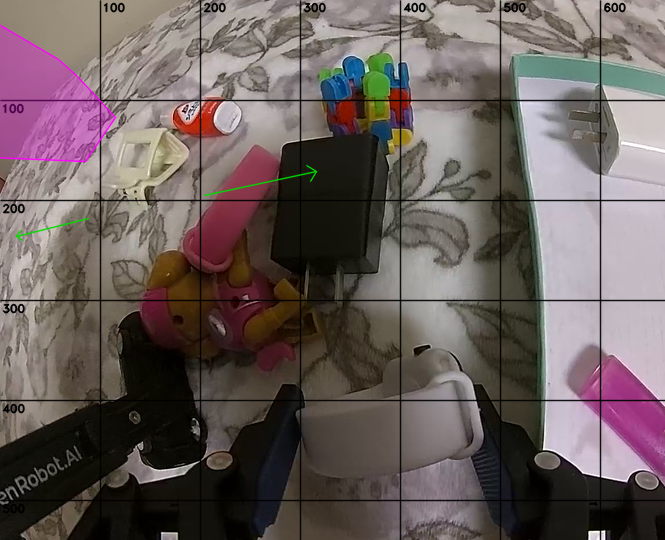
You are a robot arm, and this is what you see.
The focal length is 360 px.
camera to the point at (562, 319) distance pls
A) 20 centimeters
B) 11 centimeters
B)
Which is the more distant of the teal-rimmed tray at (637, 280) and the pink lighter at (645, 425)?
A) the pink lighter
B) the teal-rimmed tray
B)
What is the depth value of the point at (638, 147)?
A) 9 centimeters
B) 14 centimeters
A)
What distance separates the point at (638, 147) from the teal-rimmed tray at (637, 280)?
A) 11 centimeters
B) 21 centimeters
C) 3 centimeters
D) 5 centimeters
D)
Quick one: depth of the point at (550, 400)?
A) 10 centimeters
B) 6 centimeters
A)
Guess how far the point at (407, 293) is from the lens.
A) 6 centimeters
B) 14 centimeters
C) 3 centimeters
B)
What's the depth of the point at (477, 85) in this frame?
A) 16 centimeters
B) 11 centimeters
A)
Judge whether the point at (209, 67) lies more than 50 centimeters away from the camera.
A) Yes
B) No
B)
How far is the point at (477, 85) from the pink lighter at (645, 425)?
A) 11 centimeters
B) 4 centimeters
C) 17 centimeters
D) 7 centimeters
C)
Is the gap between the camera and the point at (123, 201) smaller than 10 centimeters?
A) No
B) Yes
A)
